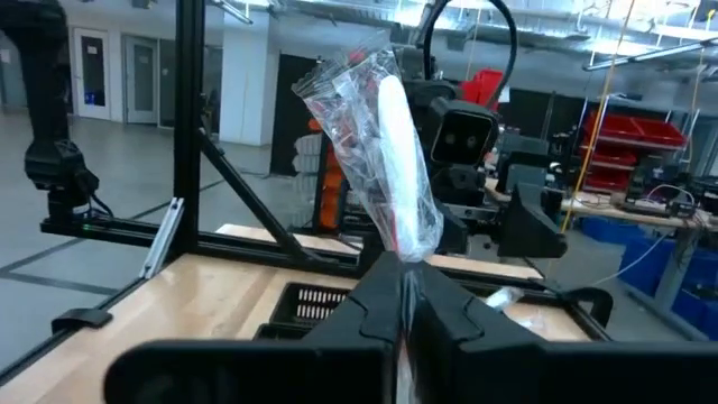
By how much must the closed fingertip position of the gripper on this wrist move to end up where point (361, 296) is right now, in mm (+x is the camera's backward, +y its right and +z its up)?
(35, -10, -1)

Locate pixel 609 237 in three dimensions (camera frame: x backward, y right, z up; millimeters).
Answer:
(-3758, 2614, -357)

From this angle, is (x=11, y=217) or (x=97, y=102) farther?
(x=97, y=102)

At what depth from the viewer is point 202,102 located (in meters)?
0.628

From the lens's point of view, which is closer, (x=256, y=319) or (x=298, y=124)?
(x=256, y=319)

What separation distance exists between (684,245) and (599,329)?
258.0cm

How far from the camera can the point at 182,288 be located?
563 mm

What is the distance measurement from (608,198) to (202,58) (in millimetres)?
2761

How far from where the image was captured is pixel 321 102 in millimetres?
128

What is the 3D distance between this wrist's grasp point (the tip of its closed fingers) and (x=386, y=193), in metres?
0.022

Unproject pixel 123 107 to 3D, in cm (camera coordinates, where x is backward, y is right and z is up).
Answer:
(-496.5, -329.5, 133.6)

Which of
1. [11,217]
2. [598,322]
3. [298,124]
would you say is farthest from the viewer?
[298,124]

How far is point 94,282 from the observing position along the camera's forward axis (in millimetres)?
2017

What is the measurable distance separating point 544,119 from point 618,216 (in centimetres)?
294.4

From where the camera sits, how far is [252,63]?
495.0 cm

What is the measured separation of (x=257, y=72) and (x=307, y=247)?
480.7 cm

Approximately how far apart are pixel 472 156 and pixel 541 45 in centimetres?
507.5

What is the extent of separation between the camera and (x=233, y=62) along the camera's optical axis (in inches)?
197.22

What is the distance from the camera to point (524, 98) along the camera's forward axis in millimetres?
4708

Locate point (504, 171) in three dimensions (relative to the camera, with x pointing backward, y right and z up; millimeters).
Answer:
(-2184, 868, 195)

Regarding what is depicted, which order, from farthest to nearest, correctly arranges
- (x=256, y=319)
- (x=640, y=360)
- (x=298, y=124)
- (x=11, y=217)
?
(x=298, y=124)
(x=11, y=217)
(x=256, y=319)
(x=640, y=360)

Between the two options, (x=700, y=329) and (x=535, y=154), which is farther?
(x=700, y=329)

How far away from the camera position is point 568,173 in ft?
8.625

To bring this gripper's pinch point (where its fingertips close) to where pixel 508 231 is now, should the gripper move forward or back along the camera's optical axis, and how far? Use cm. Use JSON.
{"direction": "forward", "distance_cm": 15.3}

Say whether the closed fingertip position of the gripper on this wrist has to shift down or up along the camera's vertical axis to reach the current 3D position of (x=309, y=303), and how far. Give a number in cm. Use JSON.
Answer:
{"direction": "down", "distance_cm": 12.7}

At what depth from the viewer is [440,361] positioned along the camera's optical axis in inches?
2.61

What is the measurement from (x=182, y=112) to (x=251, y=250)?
0.278m
